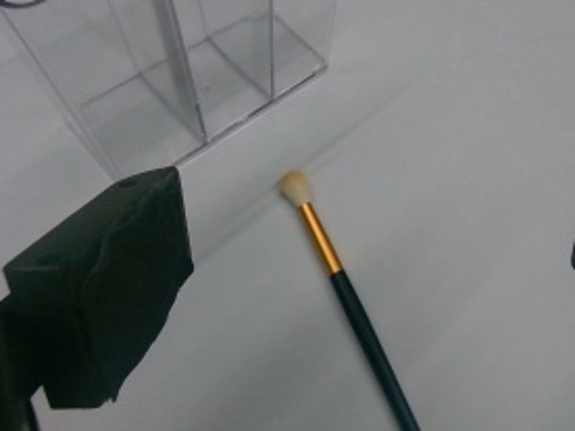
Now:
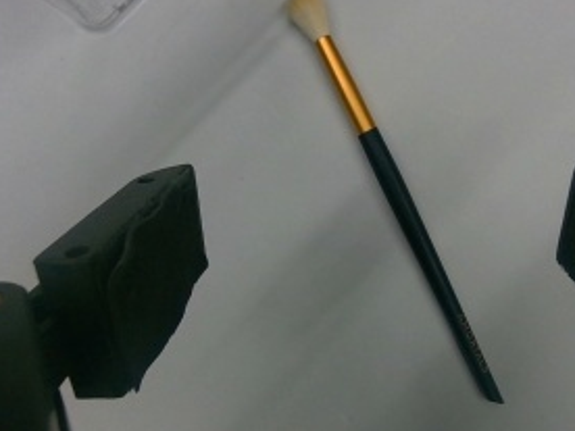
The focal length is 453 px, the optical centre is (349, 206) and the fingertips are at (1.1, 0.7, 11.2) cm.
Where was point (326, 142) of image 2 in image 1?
[299, 280]
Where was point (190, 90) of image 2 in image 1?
[195, 238]
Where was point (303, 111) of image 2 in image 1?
[285, 256]
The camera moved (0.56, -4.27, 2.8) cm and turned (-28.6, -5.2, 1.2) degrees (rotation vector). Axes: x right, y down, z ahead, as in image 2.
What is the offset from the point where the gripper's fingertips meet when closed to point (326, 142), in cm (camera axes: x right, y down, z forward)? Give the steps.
Match in image 1: (299, 280)
Lens distortion: small
With the camera's turn undone = (299, 280) rotated by (28.6, 5.2, -1.2) degrees = (339, 48)
Shift in y = 48 - 142 = -94 px
Pixels from centre = 48 - 206 = -158 px
Depth = (focal length · move down - pixels from centre · move ahead) / shift = (453 · (-4.27) - (-158) · 2.8) / (-94) = (-1934.31 - (-442.4)) / (-94) = -1491.91 / (-94) = 15.9 cm
Right of the camera = (x - centre x) · depth / focal length = (326 - 349) · 15.9 / 453 = -0.8 cm
Down from the camera = (y - centre y) · depth / focal length = (142 - 206) · 15.9 / 453 = -2.2 cm
From the fingertips = (right, down, depth) - fingertips = (-0.8, -2.2, 15.9) - (1.1, 0.7, 11.2) = (-1.9, -2.9, 4.7) cm
Between the fingers? no
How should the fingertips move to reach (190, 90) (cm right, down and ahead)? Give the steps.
Match in image 1: (195, 238)
Lens distortion: small
With the camera's turn undone = (195, 238) rotated by (28.6, 5.2, -1.2) degrees = (227, 5)
Shift in y = 5 - 90 = -85 px
Pixels from centre = 5 - 206 = -201 px
Depth = (focal length · move down - pixels from centre · move ahead) / shift = (453 · (-4.27) - (-201) · 2.8) / (-85) = (-1934.31 - (-562.8)) / (-85) = -1371.51 / (-85) = 16.1 cm
Right of the camera = (x - centre x) · depth / focal length = (190 - 349) · 16.1 / 453 = -5.7 cm
Down from the camera = (y - centre y) · depth / focal length = (90 - 206) · 16.1 / 453 = -4.1 cm
From the fingertips = (right, down, depth) - fingertips = (-5.7, -4.1, 16.1) - (1.1, 0.7, 11.2) = (-6.8, -4.8, 4.9) cm
Between the fingers? no
